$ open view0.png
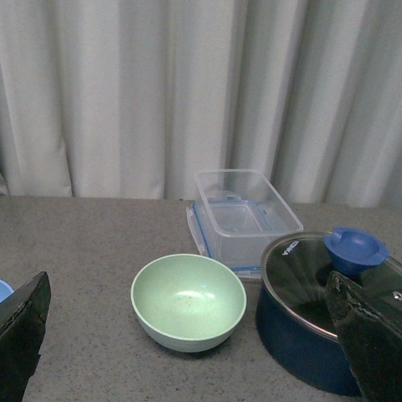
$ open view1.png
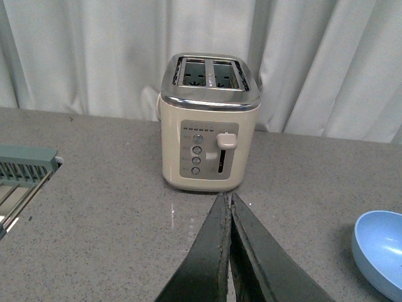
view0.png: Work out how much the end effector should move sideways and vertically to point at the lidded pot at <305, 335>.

5.4in to the right / 7.9in down

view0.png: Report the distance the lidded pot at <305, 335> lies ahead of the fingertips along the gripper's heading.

About 5.5in

